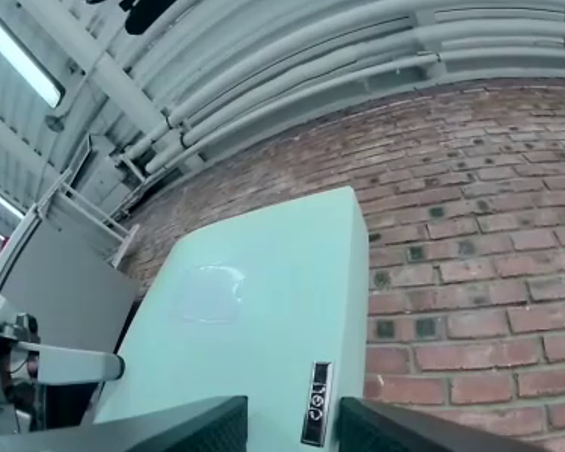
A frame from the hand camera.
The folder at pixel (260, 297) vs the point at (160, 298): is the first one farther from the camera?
no
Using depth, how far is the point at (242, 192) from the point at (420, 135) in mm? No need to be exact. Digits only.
772
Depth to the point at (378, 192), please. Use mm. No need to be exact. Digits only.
649
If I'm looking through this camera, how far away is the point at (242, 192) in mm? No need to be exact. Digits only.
1090
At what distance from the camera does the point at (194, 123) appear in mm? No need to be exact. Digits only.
1477
